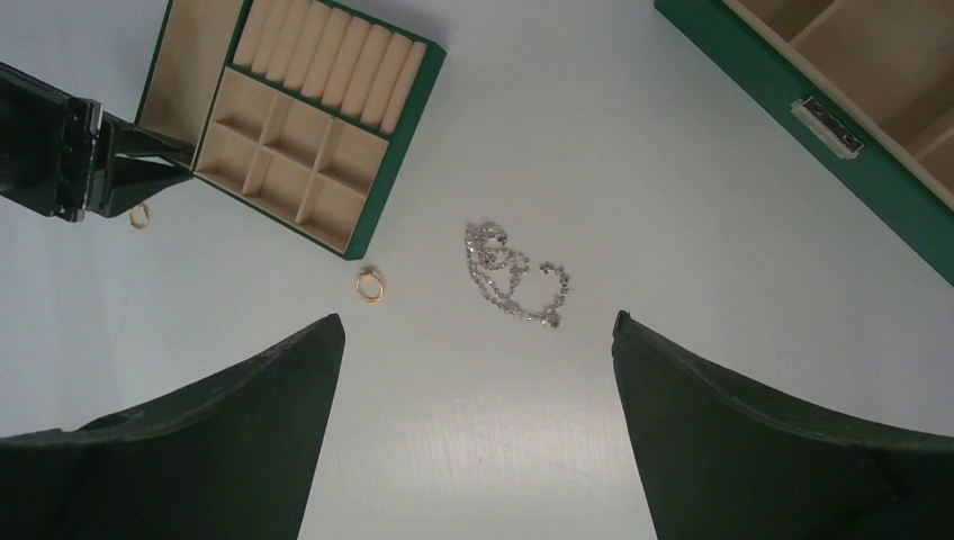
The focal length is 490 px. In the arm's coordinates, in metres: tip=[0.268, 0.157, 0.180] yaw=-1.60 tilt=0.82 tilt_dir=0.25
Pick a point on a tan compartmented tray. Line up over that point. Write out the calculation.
Tan compartmented tray: at (869, 47)
Where the gripper would land: (553, 267)
Error right in the image ≈ 0.165 m
Error up in the image ≈ 0.124 m
Image right, in the arm's axes = (cos(yaw), sin(yaw)) = (cos(-1.60), sin(-1.60)) = (-0.029, -1.000)
Image up, in the arm's axes = (-sin(yaw), cos(yaw)) = (1.000, -0.029)
Move = error right · image right + error up · image up = 0.165 · (-0.029, -1.000) + 0.124 · (1.000, -0.029) = (0.119, -0.169) m
Target = tip + move = (0.268, 0.157) + (0.119, -0.169) = (0.387, -0.012) m
Length of the move = √(0.119² + (-0.169)²) = 0.207 m
Lined up before the move (within 0.02 m)? 0.207 ≥ 0.02, so no
